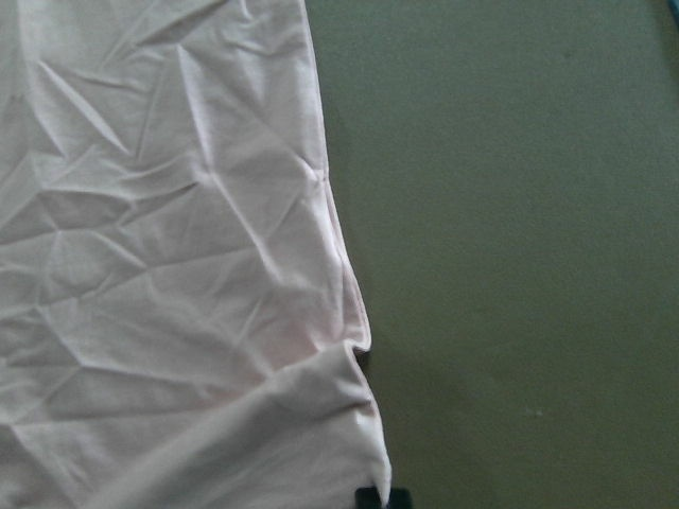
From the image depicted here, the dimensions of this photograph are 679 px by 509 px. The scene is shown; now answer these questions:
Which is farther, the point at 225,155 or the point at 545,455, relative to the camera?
the point at 225,155

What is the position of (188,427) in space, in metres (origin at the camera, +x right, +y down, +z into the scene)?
(-0.052, 0.060, 0.167)

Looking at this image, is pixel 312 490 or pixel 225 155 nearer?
pixel 312 490

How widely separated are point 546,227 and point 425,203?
0.138ft

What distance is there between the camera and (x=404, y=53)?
0.181 metres

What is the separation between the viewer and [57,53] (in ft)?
0.621

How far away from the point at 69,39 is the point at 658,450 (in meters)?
0.256

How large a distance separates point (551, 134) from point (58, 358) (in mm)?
191

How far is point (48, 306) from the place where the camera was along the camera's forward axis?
17.6 cm

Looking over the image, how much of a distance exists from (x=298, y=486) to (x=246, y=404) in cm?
3.1

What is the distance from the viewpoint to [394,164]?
0.175 m

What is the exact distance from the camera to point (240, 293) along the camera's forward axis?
17.2 centimetres

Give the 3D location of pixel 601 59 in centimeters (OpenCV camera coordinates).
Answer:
(9.3, -6.9, 17.5)

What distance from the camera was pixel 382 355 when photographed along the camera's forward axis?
0.166m

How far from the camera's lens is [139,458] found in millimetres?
167

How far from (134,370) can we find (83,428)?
0.086ft

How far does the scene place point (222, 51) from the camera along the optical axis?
18.5cm

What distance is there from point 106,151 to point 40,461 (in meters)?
0.113

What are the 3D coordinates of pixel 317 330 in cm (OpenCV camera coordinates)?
(-0.8, 2.6, 16.7)

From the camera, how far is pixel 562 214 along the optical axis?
169 mm
